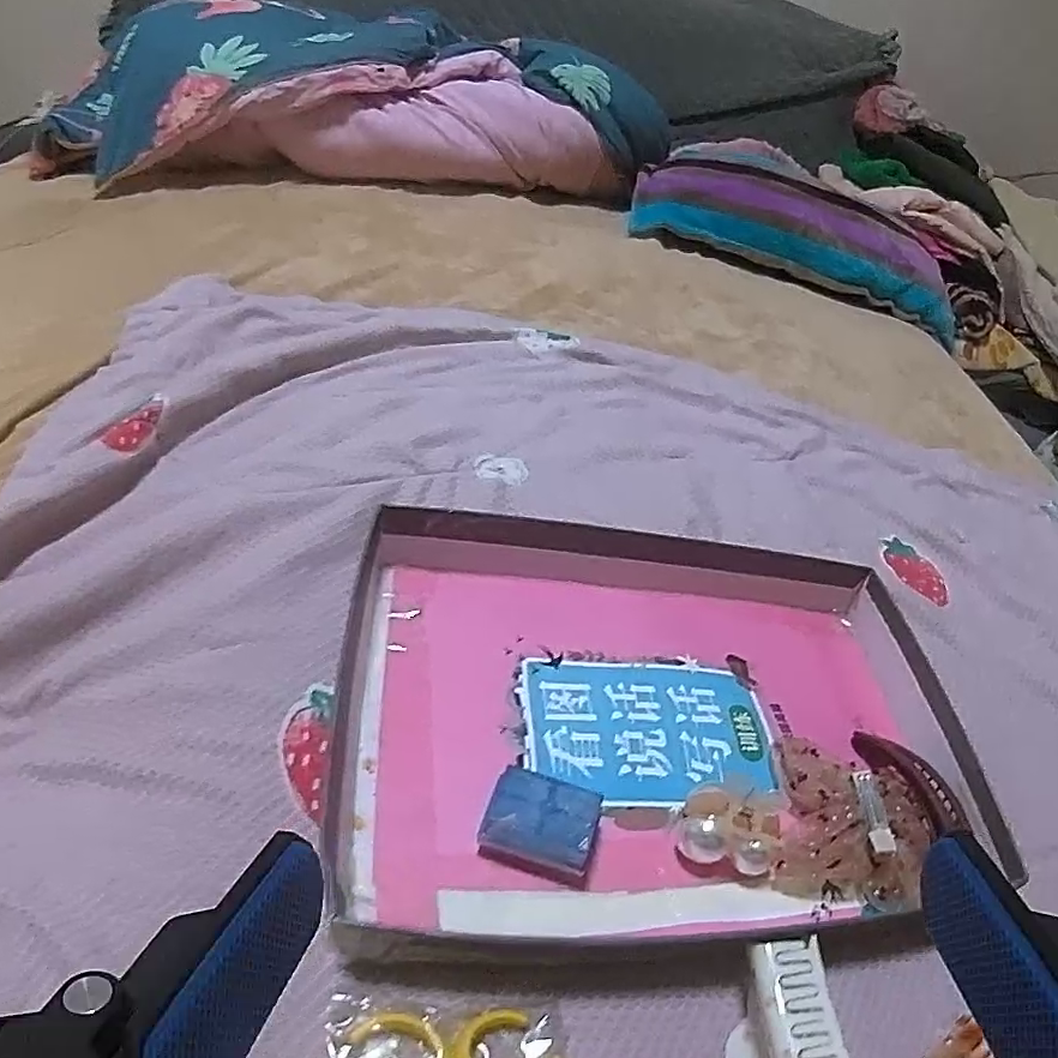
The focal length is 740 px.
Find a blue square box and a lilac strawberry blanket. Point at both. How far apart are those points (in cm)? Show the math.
Blue square box: pixel (541, 824), depth ≈ 27.5 cm
Lilac strawberry blanket: pixel (19, 644), depth ≈ 26.3 cm
Offset across the image ≈ 26.0 cm
Depth offset = 27.5 − 26.3 = 1.2 cm
Total distance = √(offset across the image² + depth offset²) = √(26.0² + 1.2²) = 26.0 cm
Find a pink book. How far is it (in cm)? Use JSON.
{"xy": [451, 788], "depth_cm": 30.1}
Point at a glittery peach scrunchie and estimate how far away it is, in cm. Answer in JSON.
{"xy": [841, 824], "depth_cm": 30.8}
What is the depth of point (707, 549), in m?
0.421
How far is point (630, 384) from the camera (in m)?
0.599
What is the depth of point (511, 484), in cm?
45.4
